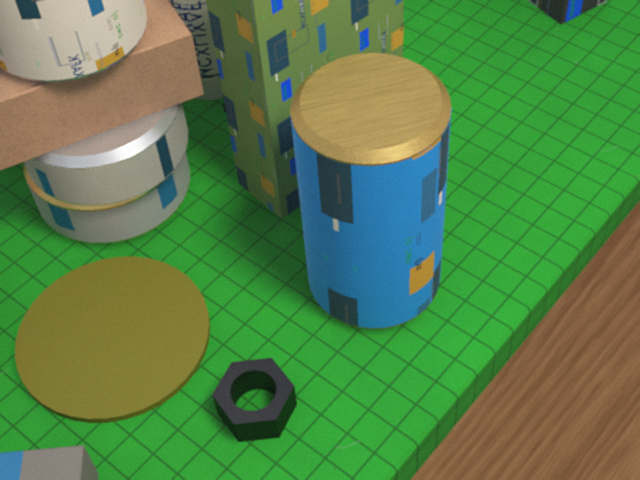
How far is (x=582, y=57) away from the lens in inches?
23.00

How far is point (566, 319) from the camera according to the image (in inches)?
51.66

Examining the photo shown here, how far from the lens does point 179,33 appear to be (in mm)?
447

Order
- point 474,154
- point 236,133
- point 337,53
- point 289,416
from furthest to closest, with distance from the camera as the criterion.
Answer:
point 474,154, point 236,133, point 337,53, point 289,416

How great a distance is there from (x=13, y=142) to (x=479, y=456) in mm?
879

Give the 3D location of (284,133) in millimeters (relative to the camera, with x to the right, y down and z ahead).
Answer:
(-17, -52, 473)

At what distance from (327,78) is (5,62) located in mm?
144

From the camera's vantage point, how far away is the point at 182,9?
528 mm

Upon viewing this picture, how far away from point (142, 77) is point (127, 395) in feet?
0.489

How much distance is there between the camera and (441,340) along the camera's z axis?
0.460 metres

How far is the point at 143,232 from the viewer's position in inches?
19.98

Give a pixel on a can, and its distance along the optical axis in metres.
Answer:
[372, 186], 0.384 metres

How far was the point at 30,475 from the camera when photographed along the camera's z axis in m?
0.396

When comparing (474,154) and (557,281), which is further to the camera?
(474,154)

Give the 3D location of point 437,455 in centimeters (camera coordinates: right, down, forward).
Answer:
(14.6, 26.8, 119.5)

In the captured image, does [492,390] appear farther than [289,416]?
Yes

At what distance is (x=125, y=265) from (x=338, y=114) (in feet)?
0.544

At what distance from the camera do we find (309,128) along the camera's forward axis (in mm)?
383
